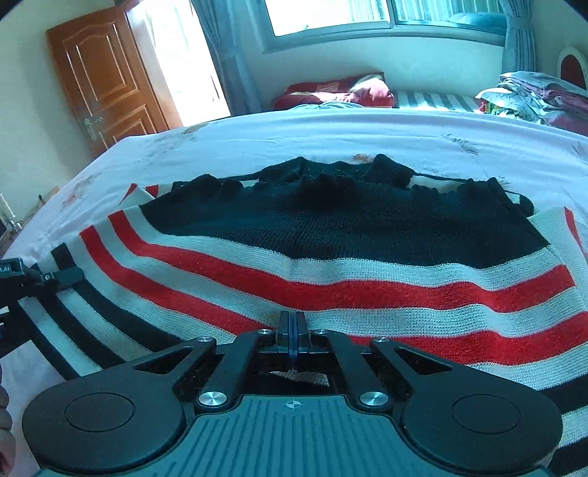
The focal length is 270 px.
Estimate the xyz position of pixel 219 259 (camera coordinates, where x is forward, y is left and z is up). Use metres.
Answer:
(0.196, 0.054, -0.005)

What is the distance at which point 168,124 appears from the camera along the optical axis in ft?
7.135

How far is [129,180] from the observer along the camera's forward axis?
0.417 meters

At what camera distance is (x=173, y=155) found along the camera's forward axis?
17.45 inches

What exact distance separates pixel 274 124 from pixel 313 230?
12.08 inches

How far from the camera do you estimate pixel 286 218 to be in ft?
0.725

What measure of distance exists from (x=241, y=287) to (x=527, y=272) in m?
0.190

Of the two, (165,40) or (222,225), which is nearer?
(222,225)

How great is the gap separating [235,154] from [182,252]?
0.215 m

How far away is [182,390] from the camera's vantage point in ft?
0.200

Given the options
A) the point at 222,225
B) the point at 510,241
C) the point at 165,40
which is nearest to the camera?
the point at 510,241

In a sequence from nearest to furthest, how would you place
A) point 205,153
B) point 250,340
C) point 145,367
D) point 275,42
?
point 145,367 → point 250,340 → point 205,153 → point 275,42

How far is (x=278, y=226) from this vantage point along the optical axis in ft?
0.698

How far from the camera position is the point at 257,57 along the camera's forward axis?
151.3 centimetres

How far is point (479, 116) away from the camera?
32.1cm

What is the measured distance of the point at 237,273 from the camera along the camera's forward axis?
0.596 ft

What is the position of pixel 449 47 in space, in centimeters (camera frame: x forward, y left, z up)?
(109.3, -93.5, 123.4)

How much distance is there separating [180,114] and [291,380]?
2.912 metres

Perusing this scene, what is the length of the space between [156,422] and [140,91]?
260.4 centimetres

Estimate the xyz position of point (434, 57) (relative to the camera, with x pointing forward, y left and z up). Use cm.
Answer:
(117.8, -84.7, 118.1)

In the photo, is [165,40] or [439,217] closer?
[439,217]

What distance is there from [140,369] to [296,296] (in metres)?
0.104

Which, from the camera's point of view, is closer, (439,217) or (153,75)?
(439,217)
